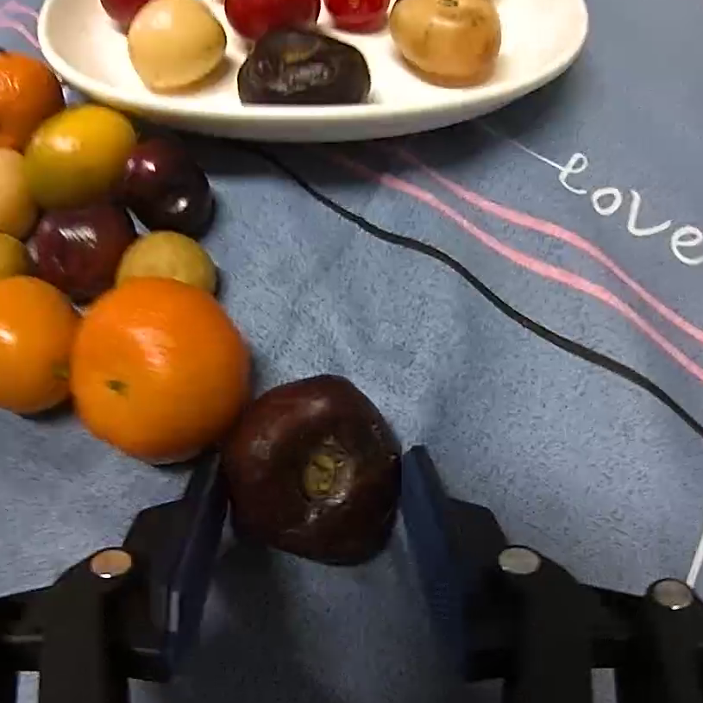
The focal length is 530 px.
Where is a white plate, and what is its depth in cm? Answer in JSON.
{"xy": [537, 0], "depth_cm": 20.4}
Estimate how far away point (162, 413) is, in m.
0.11
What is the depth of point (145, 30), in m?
0.17
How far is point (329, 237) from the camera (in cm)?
16.3
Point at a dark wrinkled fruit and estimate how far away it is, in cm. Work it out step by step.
Location: (312, 459)
Opposite edges: (310, 378), (310, 559)
Span in pixels = 559 - 378 = 181 px
Actual span ≈ 4.1 cm
Depth = focal length · actual span / span in pixels = 530 · 4.1 / 181 = 12.0 cm
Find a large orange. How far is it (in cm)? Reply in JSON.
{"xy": [10, 93], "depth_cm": 16.1}
